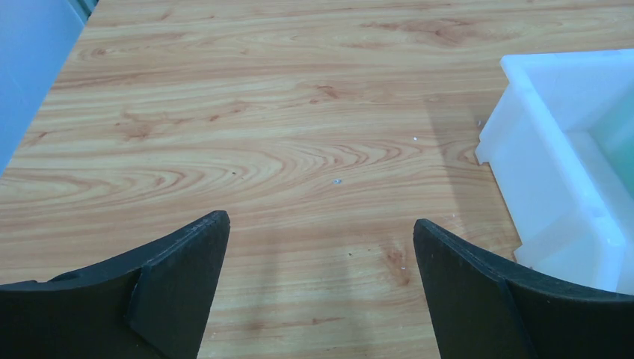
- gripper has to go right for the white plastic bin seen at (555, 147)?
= Yep.
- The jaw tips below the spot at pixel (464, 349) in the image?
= Nope.
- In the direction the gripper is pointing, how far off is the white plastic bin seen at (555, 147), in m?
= 0.052
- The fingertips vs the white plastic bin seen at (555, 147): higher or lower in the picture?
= Lower.
